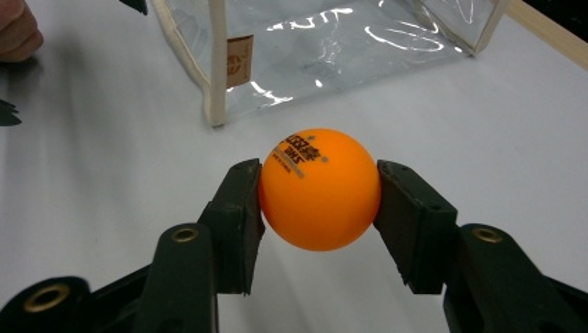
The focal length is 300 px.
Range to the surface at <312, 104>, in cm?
22.3cm
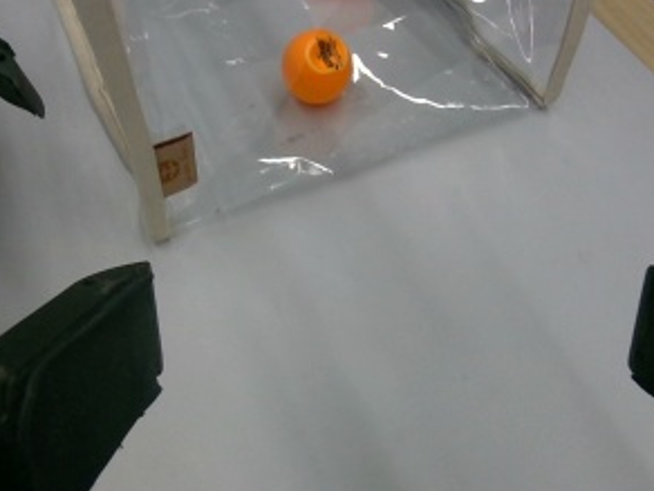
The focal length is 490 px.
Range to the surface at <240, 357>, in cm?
21.9cm
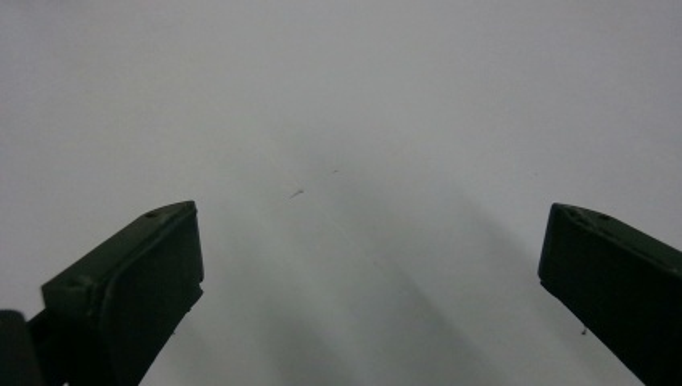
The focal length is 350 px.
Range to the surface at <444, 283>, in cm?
13.4cm
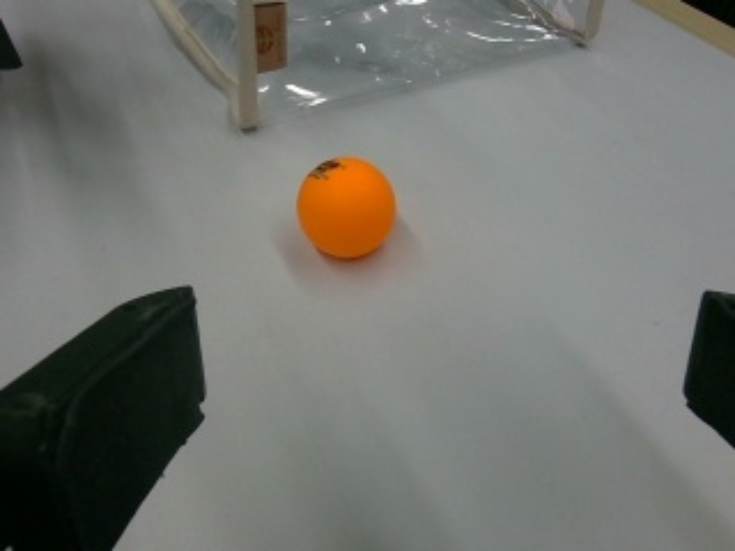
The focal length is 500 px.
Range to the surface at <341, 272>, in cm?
20.9cm
